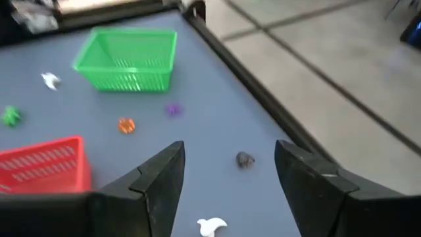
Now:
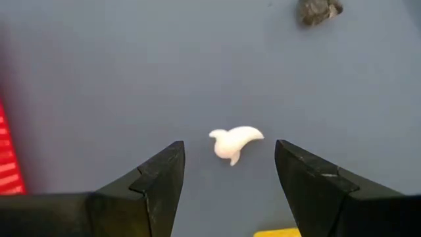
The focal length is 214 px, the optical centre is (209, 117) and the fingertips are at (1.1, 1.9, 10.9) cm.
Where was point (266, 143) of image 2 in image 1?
[229, 227]
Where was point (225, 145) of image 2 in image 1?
[206, 229]
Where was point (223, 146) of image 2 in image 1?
[205, 229]
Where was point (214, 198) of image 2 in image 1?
out of view
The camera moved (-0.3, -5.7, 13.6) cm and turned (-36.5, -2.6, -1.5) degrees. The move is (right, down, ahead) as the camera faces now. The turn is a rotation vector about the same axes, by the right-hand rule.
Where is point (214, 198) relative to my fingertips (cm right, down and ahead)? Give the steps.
In image 1: out of view, so can't triangulate
Estimated depth ≈ 13.6 cm
Right of the camera = (x − centre x) × depth ÷ focal length = (214 − 209) × 13.6 ÷ 214 = 0.3 cm
Down from the camera = (y − centre y) × depth ÷ focal length = (198 − 117) × 13.6 ÷ 214 = 5.1 cm
From the fingertips = (right, down, depth) − fingertips = (0.3, 5.1, 13.6) − (1.1, 1.9, 10.9) = (-0.8, 3.2, 2.7) cm
Between the fingers? no
